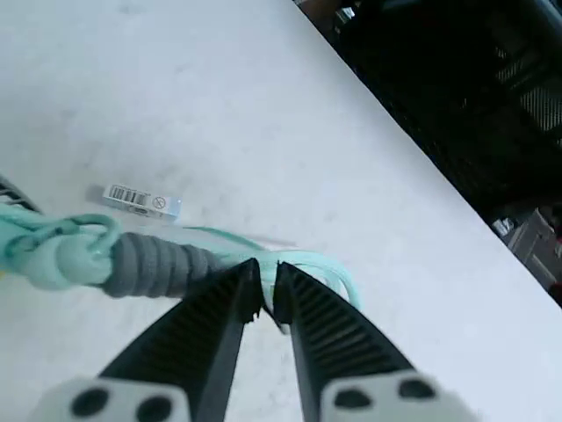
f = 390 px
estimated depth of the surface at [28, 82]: 12.8 inches.
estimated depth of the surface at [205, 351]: 3.6 inches.
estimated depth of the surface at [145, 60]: 15.2 inches.
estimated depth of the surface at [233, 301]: 4.4 inches.
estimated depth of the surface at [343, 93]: 18.9 inches.
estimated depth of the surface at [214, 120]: 15.5 inches.
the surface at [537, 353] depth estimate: 17.5 inches.
